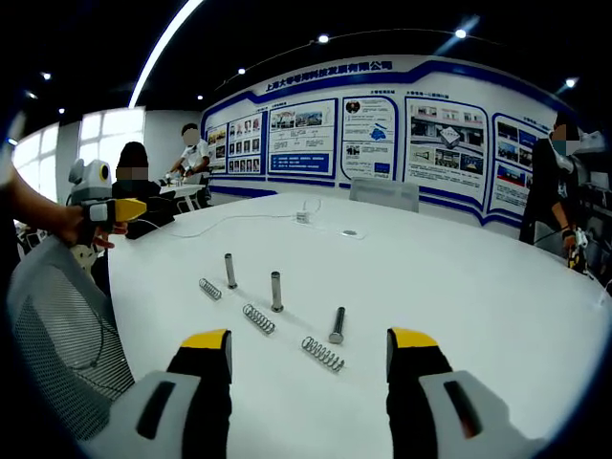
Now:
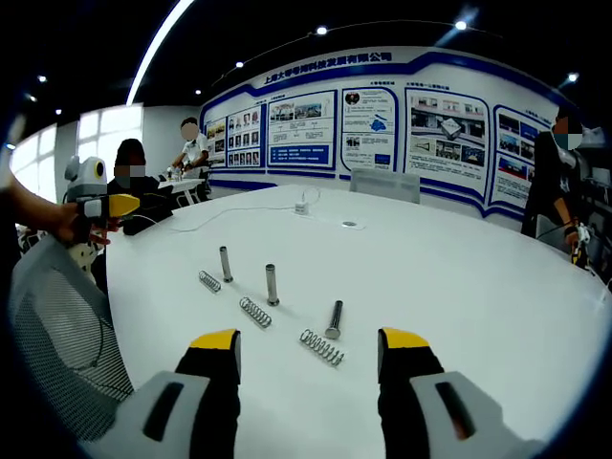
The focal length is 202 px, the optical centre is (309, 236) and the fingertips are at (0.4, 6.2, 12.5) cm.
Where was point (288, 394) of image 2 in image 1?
[291, 399]
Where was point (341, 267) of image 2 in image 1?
[343, 275]
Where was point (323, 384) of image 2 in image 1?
[324, 391]
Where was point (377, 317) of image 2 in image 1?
[378, 324]
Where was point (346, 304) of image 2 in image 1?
[348, 310]
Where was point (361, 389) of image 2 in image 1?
[363, 394]
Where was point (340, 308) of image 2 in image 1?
[343, 314]
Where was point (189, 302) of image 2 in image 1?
[192, 308]
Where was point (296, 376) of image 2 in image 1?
[299, 381]
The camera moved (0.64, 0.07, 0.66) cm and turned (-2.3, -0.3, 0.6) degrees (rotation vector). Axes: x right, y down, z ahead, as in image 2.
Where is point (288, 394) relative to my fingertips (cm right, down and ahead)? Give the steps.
In image 1: (291, 399)
Lens distortion: too large to triangulate
Depth ~ 13.8 cm
Right of the camera ~ -1.9 cm
Down from the camera ~ 14.1 cm
Offset = (right, down, depth) - fingertips = (-1.9, 14.1, 13.8) - (0.4, 6.2, 12.5) = (-2.3, 7.9, 1.3) cm
Between the fingers? no
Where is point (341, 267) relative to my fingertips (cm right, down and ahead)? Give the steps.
In image 1: (343, 275)
Lens distortion: small
Without the rotation = (343, 275) rotated by (2.3, 0.3, -0.6) degrees = (344, 266)
Parallax in x = 344 - 341 = 3 px, too small to triangulate
Depth ~ 35.5 cm
Right of the camera ~ 5.8 cm
Down from the camera ~ 5.5 cm
Offset = (right, down, depth) - fingertips = (5.8, 5.5, 35.5) - (0.4, 6.2, 12.5) = (5.4, -0.7, 23.0) cm
Between the fingers? no
